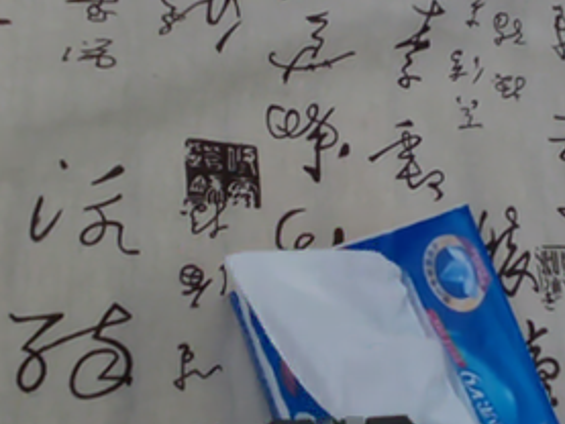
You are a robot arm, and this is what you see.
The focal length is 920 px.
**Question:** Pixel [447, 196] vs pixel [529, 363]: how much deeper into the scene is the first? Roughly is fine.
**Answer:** The camera's distance to pixel [447, 196] is greater than its distance to pixel [529, 363] by 7 cm.

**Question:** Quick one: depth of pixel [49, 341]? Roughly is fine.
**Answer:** The depth at pixel [49, 341] is 32 cm.

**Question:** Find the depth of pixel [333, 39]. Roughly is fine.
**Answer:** Along the camera's viewing axis, pixel [333, 39] is 41 cm out.

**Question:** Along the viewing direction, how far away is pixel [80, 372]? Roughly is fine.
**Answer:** Pixel [80, 372] lies at roughly 32 cm from the camera.

